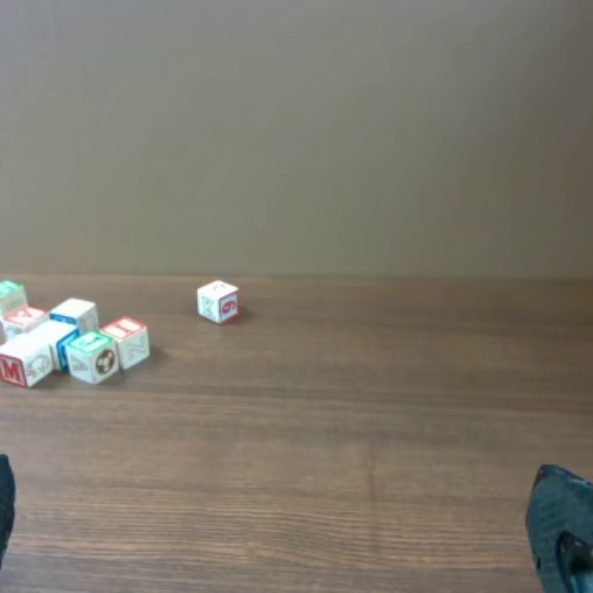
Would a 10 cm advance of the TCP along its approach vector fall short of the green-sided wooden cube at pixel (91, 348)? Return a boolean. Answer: True
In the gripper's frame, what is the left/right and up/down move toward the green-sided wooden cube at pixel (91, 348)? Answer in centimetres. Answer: Left: 14.7 cm / down: 14.6 cm.
